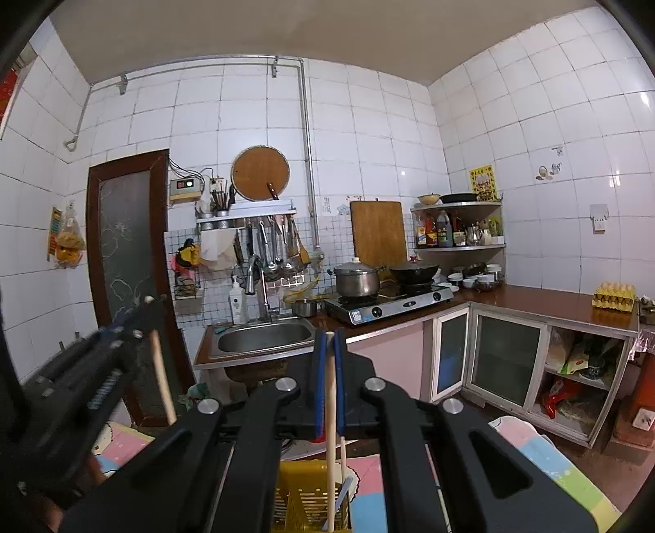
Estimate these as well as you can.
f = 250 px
Of the surface at <197, 256> and the surface at <396, 119>, which sits deeper in the scene? Answer: the surface at <396, 119>
Of the surface at <197, 108> and the surface at <418, 77>, which sits deeper in the scene? Answer: the surface at <418, 77>
is the surface at <129, 224> closer than 2 m to the camera
True or false? Answer: true
Tell me how far into the scene the surface at <386, 290> sits, measured from the camera. Answer: 1.49 m
What's the distance between the surface at <197, 108> and the surface at <386, 290>? Answer: 1.73 m
What's the distance to the surface at <236, 278> from the camera position? Answer: 1.42 m
